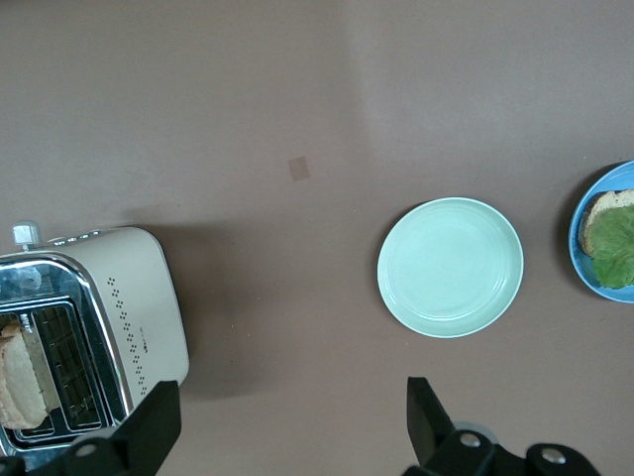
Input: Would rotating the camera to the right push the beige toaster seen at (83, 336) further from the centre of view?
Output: yes
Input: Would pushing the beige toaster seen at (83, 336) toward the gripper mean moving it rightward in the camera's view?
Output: yes
